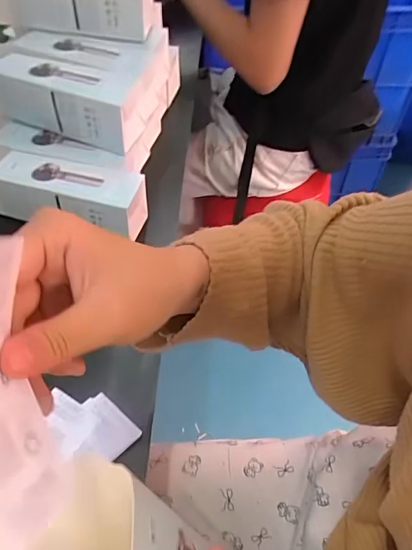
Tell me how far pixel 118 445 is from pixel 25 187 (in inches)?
11.81

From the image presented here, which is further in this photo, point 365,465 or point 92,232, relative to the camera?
point 365,465

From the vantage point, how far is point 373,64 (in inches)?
49.30

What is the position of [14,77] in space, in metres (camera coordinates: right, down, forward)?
(-0.207, -0.203, 0.510)

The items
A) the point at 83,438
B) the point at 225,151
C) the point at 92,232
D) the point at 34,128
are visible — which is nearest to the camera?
the point at 92,232

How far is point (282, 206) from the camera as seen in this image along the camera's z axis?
397 mm

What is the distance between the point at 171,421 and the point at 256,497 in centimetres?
67.7

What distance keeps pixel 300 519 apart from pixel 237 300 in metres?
0.292

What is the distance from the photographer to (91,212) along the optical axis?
0.488 metres

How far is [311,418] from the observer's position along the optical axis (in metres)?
1.182

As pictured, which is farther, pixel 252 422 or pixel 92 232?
pixel 252 422

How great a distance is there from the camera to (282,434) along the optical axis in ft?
3.835

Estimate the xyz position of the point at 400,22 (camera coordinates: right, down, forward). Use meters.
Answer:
(0.464, -0.584, 1.230)

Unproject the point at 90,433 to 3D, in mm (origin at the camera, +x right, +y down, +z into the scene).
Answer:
(-99, 136, 350)

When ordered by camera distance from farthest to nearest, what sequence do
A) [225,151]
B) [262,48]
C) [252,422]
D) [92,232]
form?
[252,422], [225,151], [262,48], [92,232]

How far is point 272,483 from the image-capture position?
0.463 metres

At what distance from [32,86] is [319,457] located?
524 mm

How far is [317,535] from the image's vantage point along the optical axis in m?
0.397

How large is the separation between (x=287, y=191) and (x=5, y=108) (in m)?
0.663

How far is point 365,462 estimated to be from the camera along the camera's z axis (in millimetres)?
440

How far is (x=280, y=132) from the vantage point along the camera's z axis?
0.999 meters

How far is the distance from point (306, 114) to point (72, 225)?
869mm

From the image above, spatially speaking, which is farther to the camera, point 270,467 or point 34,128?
point 34,128
